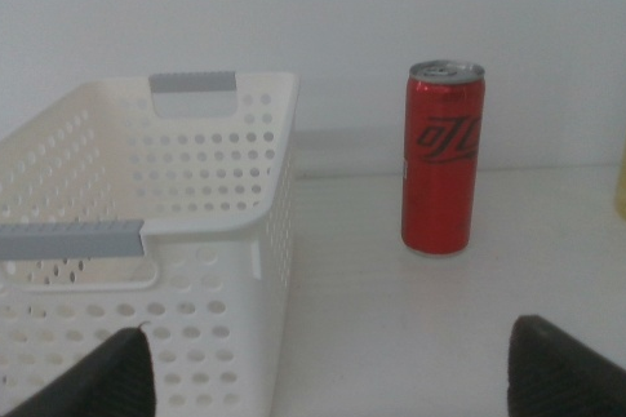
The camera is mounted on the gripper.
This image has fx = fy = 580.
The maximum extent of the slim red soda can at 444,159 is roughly 151 mm.
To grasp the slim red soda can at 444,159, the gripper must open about 54 mm.
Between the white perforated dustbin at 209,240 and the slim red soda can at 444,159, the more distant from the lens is the slim red soda can.
